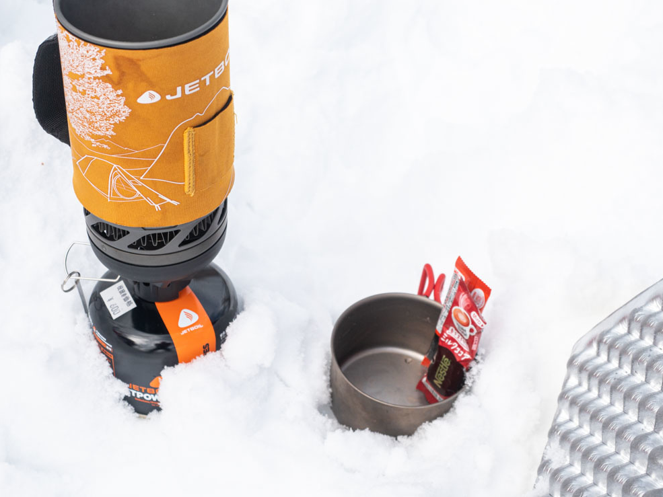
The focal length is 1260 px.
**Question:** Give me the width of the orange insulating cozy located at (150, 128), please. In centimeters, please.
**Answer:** 10.5 centimeters

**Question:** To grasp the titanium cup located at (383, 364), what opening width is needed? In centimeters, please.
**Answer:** 9.2 centimeters

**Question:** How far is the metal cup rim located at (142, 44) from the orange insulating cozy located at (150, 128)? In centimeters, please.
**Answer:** 5.3 centimeters

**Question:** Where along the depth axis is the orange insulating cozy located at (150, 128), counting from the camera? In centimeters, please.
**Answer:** 73.1 centimeters

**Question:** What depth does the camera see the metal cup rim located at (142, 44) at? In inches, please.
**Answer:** 27.7 inches

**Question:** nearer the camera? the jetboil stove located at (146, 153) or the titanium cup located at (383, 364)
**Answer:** the jetboil stove

